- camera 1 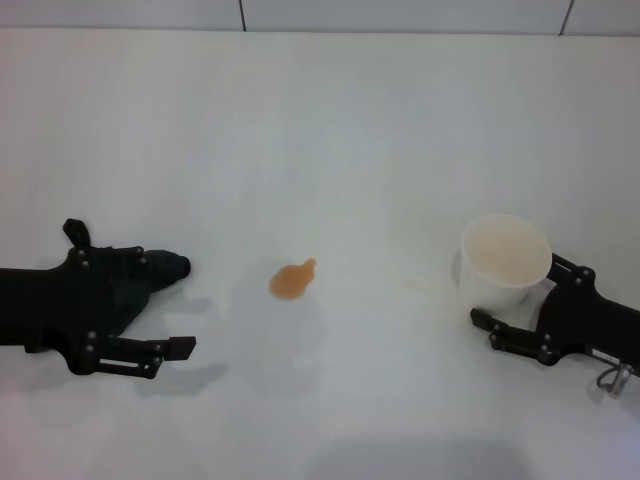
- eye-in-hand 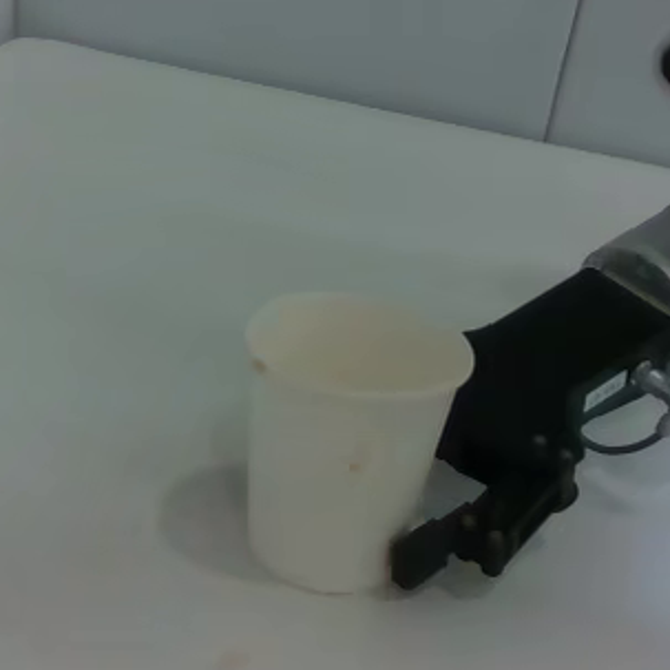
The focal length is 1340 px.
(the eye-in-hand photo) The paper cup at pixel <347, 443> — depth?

~39.9cm.

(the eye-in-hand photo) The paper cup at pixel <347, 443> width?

~6.1cm.

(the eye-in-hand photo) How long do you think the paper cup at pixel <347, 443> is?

~9.6cm.

